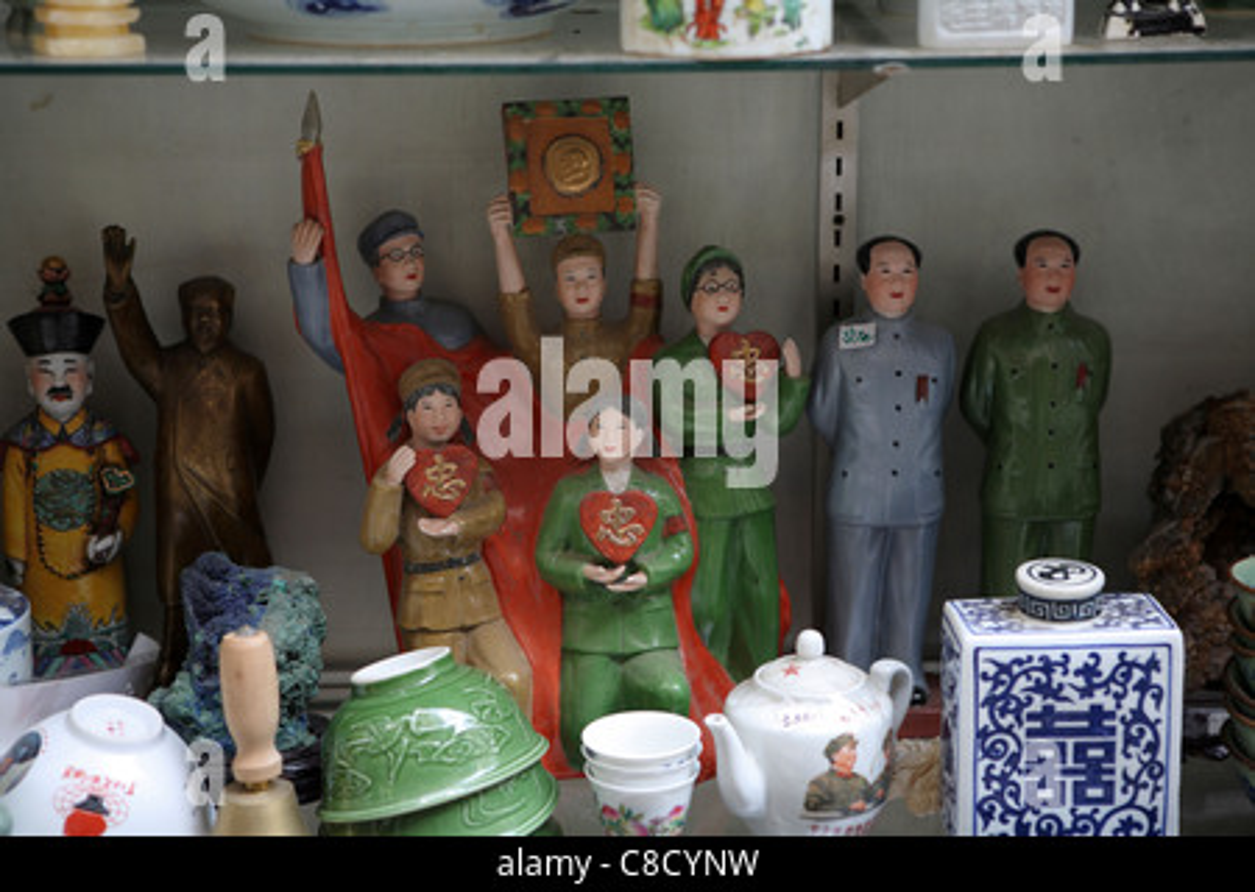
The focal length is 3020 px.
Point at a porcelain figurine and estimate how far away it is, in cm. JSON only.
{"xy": [514, 472], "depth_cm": 181.3}
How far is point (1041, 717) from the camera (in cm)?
161.9
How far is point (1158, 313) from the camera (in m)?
1.899
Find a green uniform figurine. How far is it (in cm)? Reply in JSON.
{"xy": [715, 469], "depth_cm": 179.1}
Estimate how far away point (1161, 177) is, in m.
1.877
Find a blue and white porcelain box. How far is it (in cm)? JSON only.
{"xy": [1061, 720], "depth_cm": 161.7}
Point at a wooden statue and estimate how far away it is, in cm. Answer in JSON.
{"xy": [196, 433], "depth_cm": 180.9}
